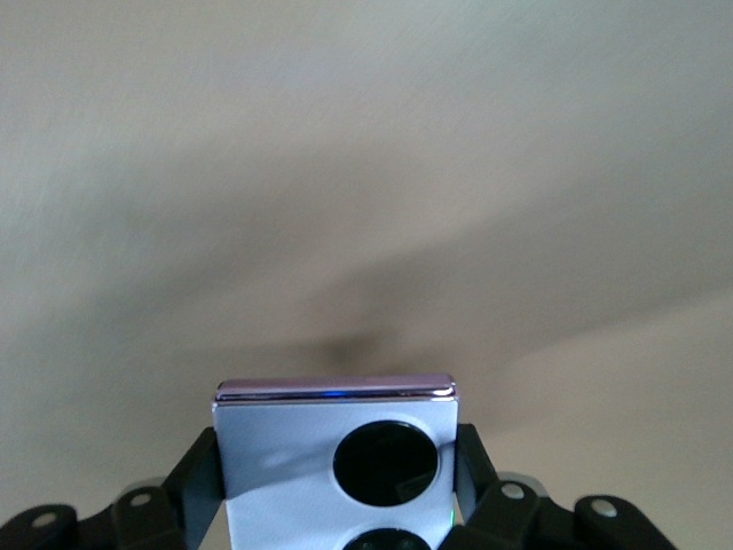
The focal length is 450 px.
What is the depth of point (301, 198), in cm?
17.2
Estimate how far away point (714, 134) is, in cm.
17.5
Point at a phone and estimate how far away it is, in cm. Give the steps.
Pixel: (337, 463)
Edge pixels: (221, 462), (454, 462)
Apparent size = 454 - 221 = 233 px
Actual size ≈ 7.0 cm
Depth = focal length × actual size / apparent size = 450 × 7.0 / 233 = 13.5 cm
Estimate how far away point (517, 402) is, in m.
0.21
